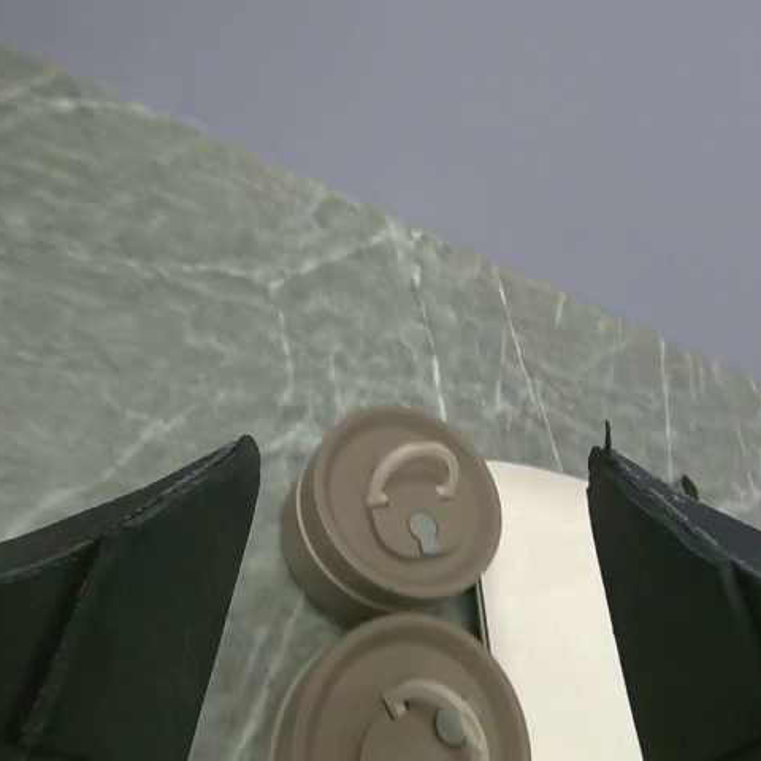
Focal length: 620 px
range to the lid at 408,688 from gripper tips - 6.8 inches
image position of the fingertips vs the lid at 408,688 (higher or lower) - higher
